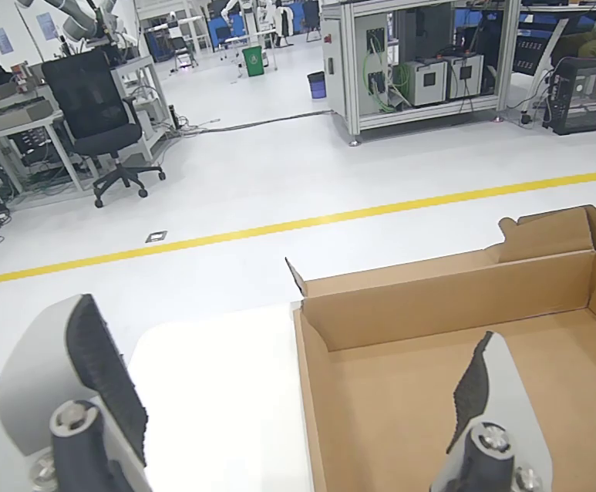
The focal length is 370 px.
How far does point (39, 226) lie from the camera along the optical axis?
2842 millimetres

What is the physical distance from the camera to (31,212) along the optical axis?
315.7 cm

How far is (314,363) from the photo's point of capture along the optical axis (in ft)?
1.04

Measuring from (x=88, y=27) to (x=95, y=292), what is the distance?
8.271 ft

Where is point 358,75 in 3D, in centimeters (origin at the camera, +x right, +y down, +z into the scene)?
(44.9, -124.7, 297.2)

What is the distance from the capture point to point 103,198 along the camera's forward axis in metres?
3.11

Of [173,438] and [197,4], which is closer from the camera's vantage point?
[173,438]

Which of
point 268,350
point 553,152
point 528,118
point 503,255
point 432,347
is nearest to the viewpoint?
point 432,347

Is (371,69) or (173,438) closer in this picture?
(173,438)

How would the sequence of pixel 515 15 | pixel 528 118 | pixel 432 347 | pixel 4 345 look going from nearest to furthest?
pixel 432 347
pixel 4 345
pixel 515 15
pixel 528 118

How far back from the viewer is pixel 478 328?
1.296 feet

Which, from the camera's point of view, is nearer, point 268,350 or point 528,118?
point 268,350

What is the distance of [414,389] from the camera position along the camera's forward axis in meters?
0.34

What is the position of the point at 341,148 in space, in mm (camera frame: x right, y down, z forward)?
(346, -759, 3096)

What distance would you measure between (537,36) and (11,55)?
5.07 metres

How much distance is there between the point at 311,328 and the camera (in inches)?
14.74

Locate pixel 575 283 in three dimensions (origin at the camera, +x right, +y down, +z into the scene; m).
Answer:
(0.292, 0.038, 0.386)

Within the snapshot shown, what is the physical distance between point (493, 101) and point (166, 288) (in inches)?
113.07

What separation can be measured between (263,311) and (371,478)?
0.863 feet

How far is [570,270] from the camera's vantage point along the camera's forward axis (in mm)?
383

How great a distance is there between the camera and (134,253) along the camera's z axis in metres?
2.21

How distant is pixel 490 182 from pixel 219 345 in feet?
7.45

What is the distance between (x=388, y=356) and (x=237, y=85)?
5.75 meters
